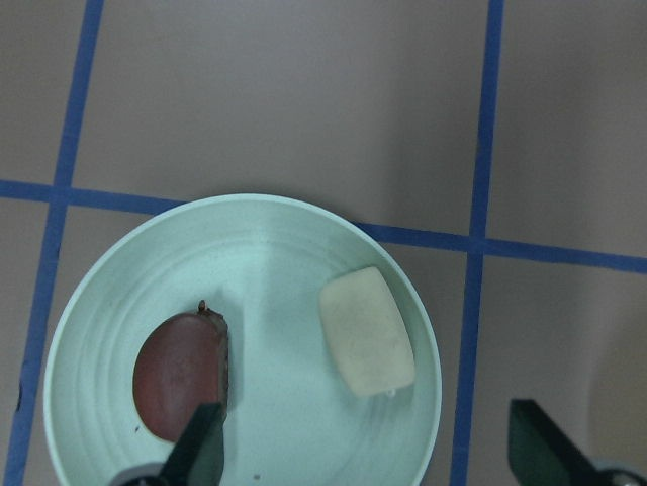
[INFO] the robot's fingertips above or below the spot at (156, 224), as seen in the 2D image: below
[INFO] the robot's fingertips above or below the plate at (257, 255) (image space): below
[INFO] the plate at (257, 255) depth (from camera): 26.2 cm
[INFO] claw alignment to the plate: 5.1 cm left and 4.0 cm up
